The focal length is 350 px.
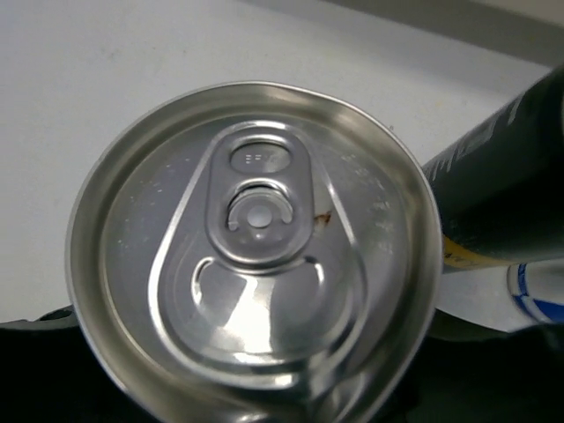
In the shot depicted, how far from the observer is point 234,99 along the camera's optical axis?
0.326ft

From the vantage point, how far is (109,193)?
0.089 m

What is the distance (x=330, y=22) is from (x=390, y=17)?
0.167 feet

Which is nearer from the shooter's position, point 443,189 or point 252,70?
point 443,189

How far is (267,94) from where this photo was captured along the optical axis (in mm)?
99

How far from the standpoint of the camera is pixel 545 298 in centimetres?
19.5

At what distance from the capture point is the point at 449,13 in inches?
11.02

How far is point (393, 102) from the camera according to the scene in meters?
0.252

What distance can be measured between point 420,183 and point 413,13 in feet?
0.822

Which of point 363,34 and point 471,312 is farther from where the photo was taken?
point 363,34

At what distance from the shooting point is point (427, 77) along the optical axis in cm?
26.1

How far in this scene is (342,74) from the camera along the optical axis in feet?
0.835

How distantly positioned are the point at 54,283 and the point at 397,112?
0.251 m

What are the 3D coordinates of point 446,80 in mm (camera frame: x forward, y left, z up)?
(262, -127, 102)

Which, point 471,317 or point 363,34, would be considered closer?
point 471,317

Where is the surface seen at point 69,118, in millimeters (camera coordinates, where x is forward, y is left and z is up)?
(227, 141, 63)

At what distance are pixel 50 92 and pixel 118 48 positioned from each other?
5.5 cm
